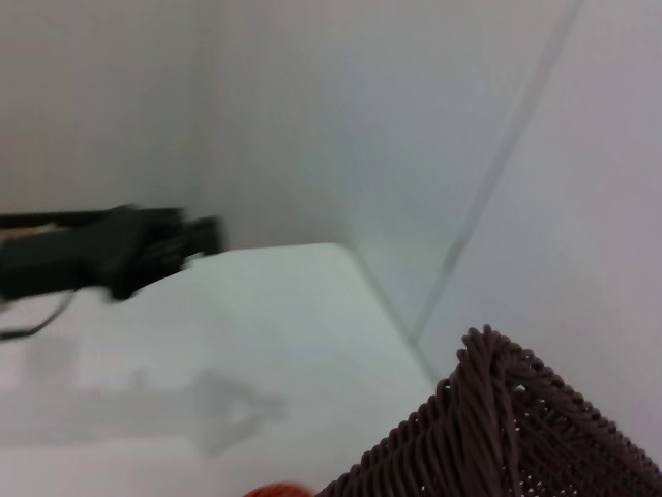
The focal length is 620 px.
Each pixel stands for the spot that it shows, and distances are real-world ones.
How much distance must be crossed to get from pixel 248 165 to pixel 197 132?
0.329 metres

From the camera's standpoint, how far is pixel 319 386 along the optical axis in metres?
0.652

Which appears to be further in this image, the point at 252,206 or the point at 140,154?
the point at 140,154

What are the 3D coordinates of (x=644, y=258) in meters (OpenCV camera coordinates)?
(0.220, 0.006, 0.455)

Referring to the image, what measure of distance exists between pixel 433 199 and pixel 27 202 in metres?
1.222

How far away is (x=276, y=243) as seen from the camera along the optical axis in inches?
42.43

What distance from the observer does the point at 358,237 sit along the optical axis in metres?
0.816

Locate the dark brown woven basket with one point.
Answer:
[497, 434]

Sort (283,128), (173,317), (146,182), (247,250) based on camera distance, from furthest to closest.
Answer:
1. (146,182)
2. (283,128)
3. (247,250)
4. (173,317)

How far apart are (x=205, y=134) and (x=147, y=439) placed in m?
0.908

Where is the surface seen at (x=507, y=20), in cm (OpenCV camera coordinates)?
(14.4, -19.6, 53.8)

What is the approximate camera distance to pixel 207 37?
4.083 feet

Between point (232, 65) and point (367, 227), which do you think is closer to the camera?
point (367, 227)

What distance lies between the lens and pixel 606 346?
49.3 cm

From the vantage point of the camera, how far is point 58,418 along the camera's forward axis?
0.551m

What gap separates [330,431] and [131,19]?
3.254 feet

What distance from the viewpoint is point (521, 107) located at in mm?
539

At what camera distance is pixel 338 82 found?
2.635ft
